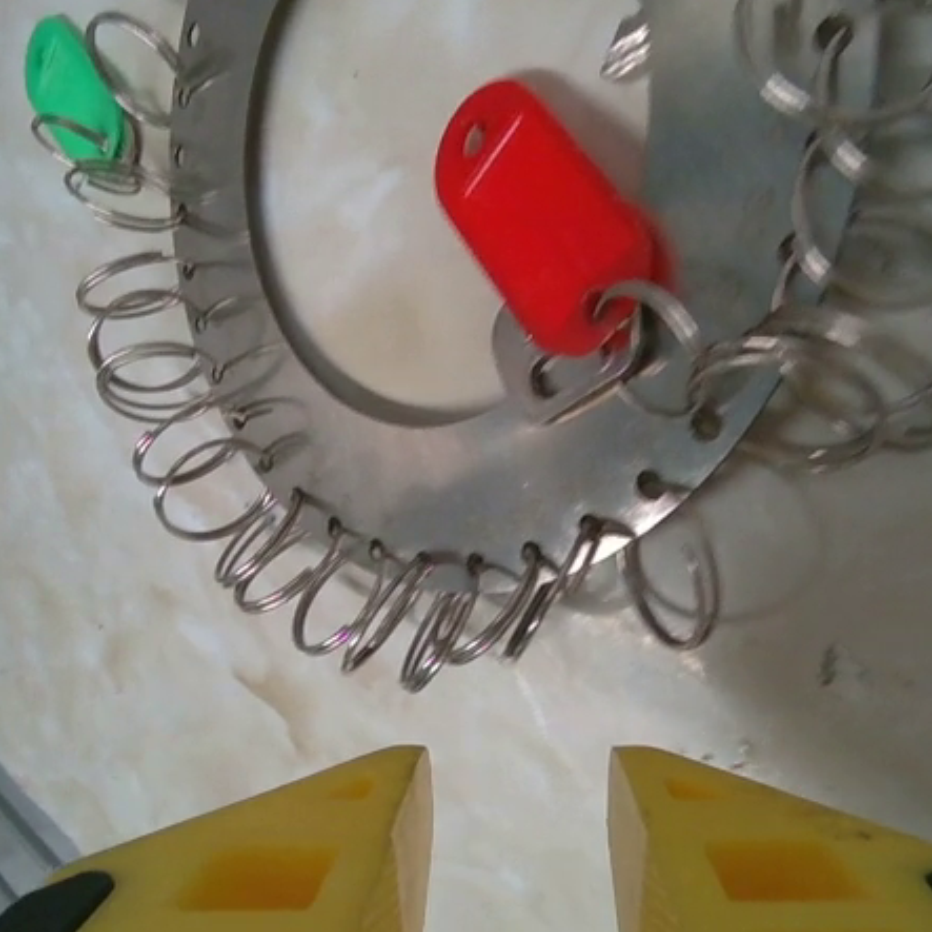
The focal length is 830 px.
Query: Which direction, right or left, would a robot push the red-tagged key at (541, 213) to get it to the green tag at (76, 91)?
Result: Left
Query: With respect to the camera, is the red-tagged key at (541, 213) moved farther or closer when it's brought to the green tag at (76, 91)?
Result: Farther
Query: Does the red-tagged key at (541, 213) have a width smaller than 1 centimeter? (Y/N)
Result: N
